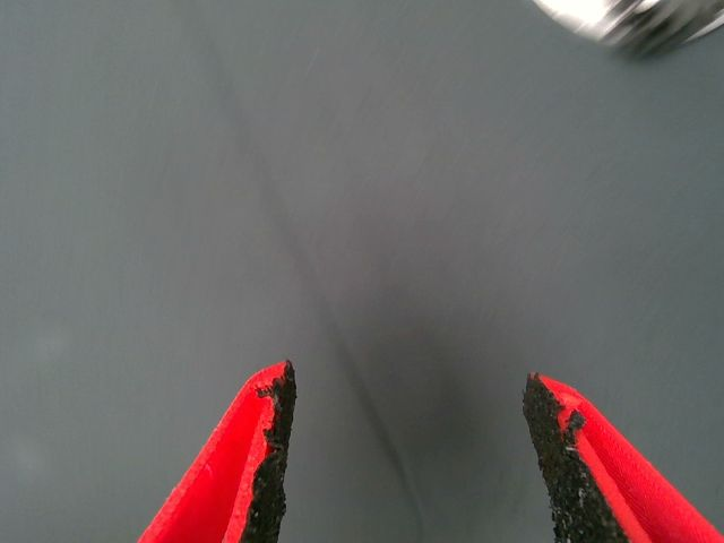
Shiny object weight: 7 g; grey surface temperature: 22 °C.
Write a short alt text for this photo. Two red and black gripper fingers point over a plain grey surface, with a blurry shiny object at the top right.
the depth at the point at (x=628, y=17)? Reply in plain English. The distance from the camera to the point at (x=628, y=17) is 198 mm.
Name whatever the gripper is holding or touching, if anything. Nothing
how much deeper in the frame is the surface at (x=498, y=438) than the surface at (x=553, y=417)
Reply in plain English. In this image, the surface at (x=498, y=438) is behind the surface at (x=553, y=417) by roughly 134 mm.
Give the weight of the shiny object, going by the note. 7 g
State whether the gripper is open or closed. The gripper is open.
